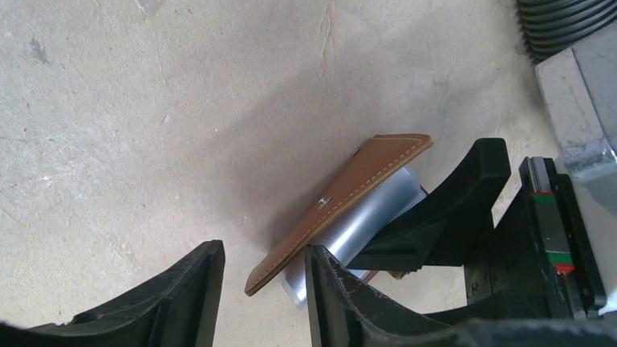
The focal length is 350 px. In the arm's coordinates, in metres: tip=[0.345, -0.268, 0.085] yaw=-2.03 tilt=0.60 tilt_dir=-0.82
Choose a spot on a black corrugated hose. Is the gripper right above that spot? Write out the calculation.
Black corrugated hose: at (561, 20)
Spot straight below the gripper: (241, 199)
Error right in the picture ≈ 0.186 m
Error up in the picture ≈ 0.107 m
Picture right, in the arm's axes = (cos(yaw), sin(yaw)) = (cos(-2.03), sin(-2.03)) = (-0.443, -0.896)
Picture up, in the arm's axes = (-sin(yaw), cos(yaw)) = (0.896, -0.443)
Move = error right · picture right + error up · picture up = 0.186 · (-0.443, -0.896) + 0.107 · (0.896, -0.443) = (0.013, -0.214) m
New position = tip + move = (0.345, -0.268) + (0.013, -0.214) = (0.358, -0.482) m
Distance to move = √(0.013² + (-0.214)²) = 0.214 m
Lined up (within 0.02 m)? 0.214 ≥ 0.02, so no
